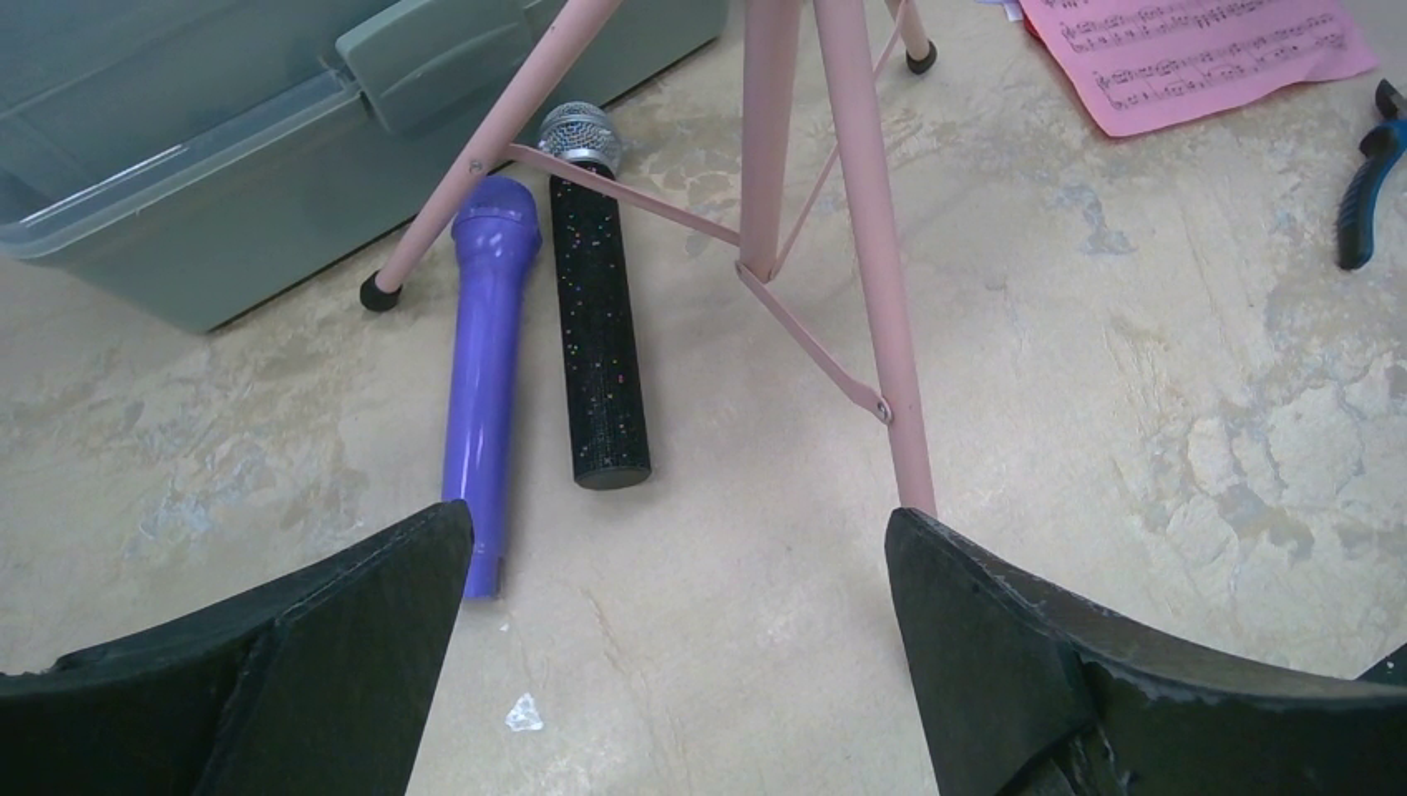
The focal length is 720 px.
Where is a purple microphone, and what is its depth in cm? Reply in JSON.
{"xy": [495, 232], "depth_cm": 39.0}
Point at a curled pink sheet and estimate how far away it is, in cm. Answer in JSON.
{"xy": [1170, 62], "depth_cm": 48.4}
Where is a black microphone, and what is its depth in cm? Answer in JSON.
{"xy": [578, 133], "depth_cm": 41.1}
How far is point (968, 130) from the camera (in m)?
0.467
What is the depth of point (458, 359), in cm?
37.3
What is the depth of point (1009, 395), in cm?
39.4
